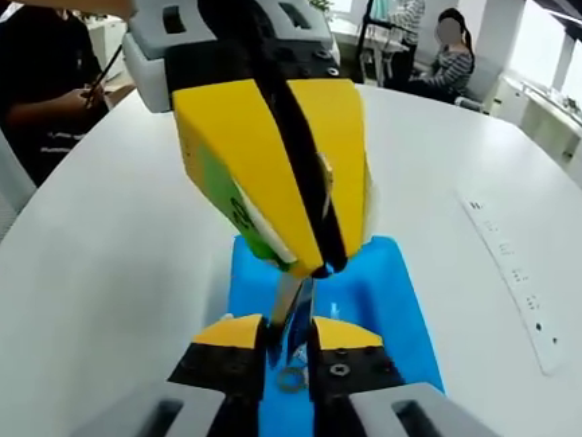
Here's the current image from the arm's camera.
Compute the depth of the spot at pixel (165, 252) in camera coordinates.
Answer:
About 24cm.
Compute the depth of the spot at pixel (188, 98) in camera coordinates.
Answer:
About 6cm.
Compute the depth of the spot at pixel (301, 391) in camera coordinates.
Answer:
About 17cm.
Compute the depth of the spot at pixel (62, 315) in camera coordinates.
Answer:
About 17cm.
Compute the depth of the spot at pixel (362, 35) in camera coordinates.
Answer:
About 151cm.
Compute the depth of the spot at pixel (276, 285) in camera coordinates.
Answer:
About 23cm.
